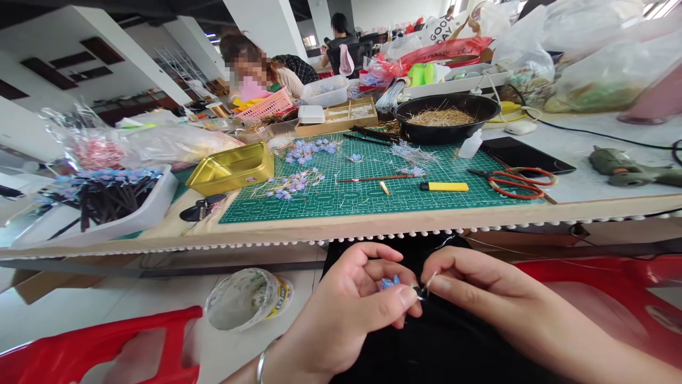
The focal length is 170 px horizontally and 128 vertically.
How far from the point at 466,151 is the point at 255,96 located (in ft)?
2.437

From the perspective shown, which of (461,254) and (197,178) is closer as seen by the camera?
(461,254)

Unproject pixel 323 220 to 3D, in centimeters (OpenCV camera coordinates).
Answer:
(-4.2, 6.8, 31.0)

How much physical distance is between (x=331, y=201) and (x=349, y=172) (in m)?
0.119

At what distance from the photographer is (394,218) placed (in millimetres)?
298

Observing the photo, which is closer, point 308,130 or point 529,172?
point 529,172

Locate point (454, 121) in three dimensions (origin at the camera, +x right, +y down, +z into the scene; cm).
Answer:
(28.5, -24.8, 44.3)

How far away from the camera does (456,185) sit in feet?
1.045

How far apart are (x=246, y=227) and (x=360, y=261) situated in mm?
280

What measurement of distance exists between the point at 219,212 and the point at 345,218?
12.07 inches

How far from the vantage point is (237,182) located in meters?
0.448

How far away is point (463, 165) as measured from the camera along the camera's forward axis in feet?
1.207

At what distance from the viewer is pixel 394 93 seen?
0.497 meters

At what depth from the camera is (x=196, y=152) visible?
0.534m

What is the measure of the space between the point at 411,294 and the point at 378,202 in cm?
21.5

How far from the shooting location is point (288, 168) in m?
0.477

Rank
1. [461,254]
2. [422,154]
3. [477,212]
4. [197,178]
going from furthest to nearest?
1. [197,178]
2. [422,154]
3. [477,212]
4. [461,254]

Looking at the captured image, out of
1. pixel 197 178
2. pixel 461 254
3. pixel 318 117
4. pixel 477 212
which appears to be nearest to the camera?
pixel 461 254

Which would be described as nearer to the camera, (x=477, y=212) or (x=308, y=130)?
(x=477, y=212)

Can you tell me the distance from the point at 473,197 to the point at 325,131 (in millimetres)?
522

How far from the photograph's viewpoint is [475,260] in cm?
12.7

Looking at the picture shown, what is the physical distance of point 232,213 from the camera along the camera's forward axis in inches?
14.86

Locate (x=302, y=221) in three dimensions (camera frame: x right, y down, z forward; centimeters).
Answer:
(-8.2, 7.0, 31.3)
